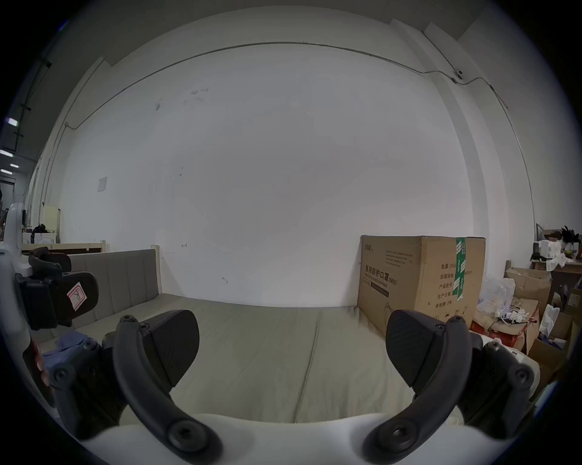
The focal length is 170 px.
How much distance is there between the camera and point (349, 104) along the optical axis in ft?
3.62

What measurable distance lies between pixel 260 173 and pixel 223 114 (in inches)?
25.97

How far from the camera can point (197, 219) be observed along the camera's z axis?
1.11m

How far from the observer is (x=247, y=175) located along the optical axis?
111.5 cm

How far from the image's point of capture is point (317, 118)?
1.11m

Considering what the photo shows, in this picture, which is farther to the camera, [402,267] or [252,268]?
[252,268]

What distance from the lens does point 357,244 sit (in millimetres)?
1114

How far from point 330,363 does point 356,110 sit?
1.64m

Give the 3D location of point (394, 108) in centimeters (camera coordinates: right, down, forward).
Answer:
(91.7, -110.6, 108.1)

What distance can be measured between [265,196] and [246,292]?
2.175 ft

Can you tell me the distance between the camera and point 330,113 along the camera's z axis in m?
1.11

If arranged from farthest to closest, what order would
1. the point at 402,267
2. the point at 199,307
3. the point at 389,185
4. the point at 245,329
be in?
the point at 389,185 > the point at 199,307 > the point at 245,329 > the point at 402,267

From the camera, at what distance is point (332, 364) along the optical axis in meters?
0.51

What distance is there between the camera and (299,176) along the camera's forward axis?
1.11 metres

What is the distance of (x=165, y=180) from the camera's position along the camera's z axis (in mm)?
1113

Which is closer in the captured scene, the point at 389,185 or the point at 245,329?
the point at 245,329

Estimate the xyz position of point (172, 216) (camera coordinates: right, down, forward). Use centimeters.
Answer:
(-90.4, -12.2, 111.0)

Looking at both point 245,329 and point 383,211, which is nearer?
point 245,329

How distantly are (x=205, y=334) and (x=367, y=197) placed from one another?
4.158 feet

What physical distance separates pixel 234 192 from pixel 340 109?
105.0 cm

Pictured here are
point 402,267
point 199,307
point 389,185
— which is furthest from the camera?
point 389,185

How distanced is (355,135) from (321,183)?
493 mm

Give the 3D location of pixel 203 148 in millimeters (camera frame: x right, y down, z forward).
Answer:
(-671, -652, 1117)
